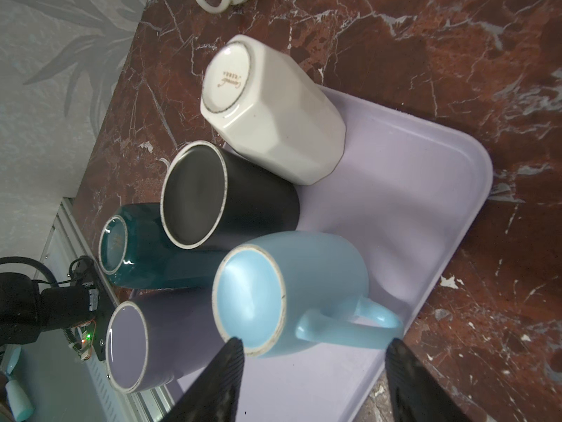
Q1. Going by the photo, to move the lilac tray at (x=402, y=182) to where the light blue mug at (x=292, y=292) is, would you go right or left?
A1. left

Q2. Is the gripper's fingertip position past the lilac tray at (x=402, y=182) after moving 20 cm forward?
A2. yep

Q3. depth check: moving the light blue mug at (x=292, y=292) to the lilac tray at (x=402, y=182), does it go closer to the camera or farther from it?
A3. farther

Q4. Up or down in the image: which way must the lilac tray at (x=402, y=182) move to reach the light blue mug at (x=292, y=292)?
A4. down

